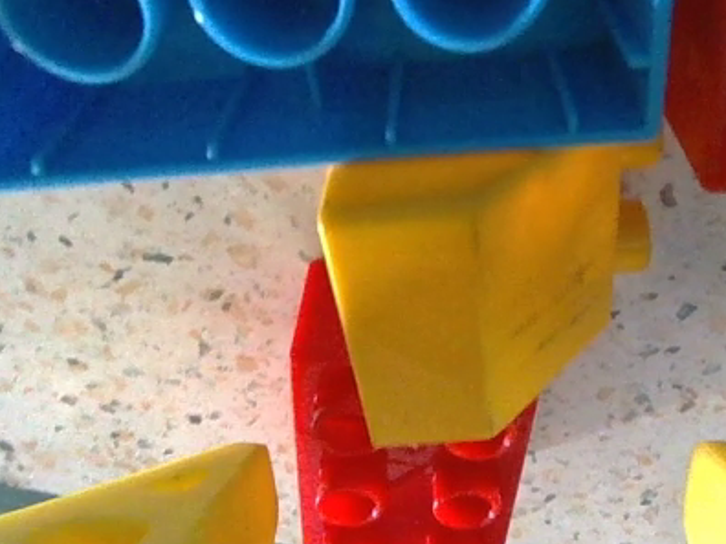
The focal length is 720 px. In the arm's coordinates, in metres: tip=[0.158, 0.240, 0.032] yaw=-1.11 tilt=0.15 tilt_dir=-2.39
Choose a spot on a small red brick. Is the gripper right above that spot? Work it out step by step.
Small red brick: at (400, 499)
Where the gripper would land: (478, 465)
Offset right in the picture ≈ -0.011 m
Offset up in the picture ≈ -0.009 m
Picture right, in the arm's axes = (cos(yaw), sin(yaw)) = (cos(-1.11), sin(-1.11)) = (0.445, -0.896)
Picture up, in the arm's axes = (-sin(yaw), cos(yaw)) = (0.896, 0.445)
Move = offset right * picture right + offset up * picture up = -0.011 * (0.445, -0.896) + (-0.009) * (0.896, 0.445) = (-0.013, 0.006) m
Goal = tip + move = (0.158, 0.240) + (-0.013, 0.006) = (0.145, 0.246) m
Distance to move = sqrt((-0.013)^2 + 0.006^2) = 0.014 m
Lined up (within 0.02 m)? 0.014 < 0.02, so yes
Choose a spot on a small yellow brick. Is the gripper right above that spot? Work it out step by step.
Small yellow brick: at (466, 286)
Where the gripper would land: (478, 465)
Offset right in the picture ≈ -0.001 m
Offset up in the picture ≈ 0.040 m
Picture right, in the arm's axes = (cos(yaw), sin(yaw)) = (cos(-1.11), sin(-1.11)) = (0.445, -0.896)
Picture up, in the arm's axes = (-sin(yaw), cos(yaw)) = (0.896, 0.445)
Move = offset right * picture right + offset up * picture up = -0.001 * (0.445, -0.896) + 0.040 * (0.896, 0.445) = (0.035, 0.019) m
Goal = tip + move = (0.158, 0.240) + (0.035, 0.019) = (0.193, 0.259) m
Distance to move = sqrt(0.035^2 + 0.019^2) = 0.040 m
Lined up (within 0.02 m)? 0.040 >= 0.02, so no
